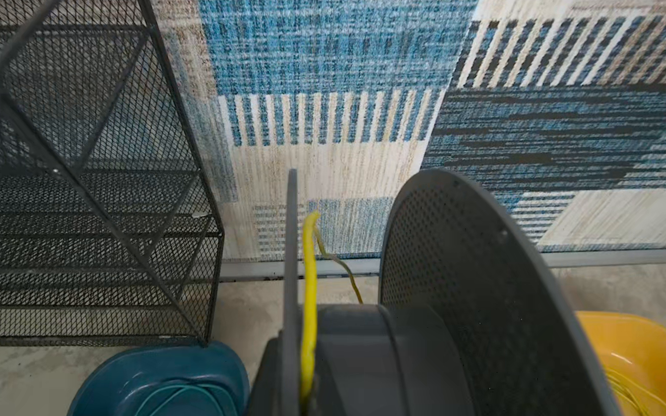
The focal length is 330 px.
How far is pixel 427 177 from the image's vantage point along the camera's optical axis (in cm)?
14.7

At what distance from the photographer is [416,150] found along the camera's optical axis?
0.369 m

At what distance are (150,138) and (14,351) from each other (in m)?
0.310

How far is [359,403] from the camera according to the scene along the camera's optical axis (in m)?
0.113

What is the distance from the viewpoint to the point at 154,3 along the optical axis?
220mm

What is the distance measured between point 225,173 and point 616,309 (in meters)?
0.514

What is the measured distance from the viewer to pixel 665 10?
0.913ft

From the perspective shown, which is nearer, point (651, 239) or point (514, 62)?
point (514, 62)

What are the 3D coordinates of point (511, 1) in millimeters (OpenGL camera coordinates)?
(136, 150, -256)

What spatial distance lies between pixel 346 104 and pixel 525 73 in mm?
164

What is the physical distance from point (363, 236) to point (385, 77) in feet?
0.764

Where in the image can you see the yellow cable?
(308, 318)

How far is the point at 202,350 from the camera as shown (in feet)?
1.118

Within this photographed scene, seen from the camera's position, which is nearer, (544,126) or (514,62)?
(514,62)

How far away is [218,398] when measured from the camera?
370mm

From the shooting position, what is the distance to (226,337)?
40.8 centimetres

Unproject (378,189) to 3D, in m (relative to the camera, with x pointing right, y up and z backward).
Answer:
(0.052, 0.023, -0.410)

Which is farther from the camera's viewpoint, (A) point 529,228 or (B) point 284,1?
(A) point 529,228
